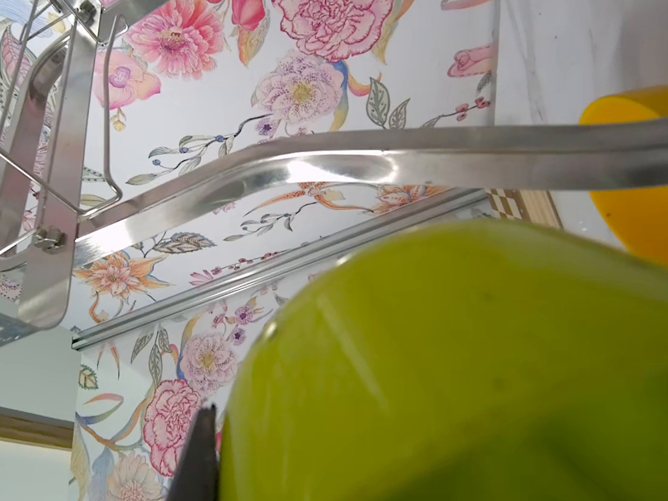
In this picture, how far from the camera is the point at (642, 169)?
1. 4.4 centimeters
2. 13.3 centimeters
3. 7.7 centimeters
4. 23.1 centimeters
2

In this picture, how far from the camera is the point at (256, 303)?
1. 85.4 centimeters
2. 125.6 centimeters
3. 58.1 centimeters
1

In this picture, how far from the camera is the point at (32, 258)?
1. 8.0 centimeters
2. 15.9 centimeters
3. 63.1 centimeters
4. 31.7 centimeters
2

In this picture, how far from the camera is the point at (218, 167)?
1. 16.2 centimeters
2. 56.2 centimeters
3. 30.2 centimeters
1

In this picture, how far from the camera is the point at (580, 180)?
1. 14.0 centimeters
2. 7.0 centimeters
1

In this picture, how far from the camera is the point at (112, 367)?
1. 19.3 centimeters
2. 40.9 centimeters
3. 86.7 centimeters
3

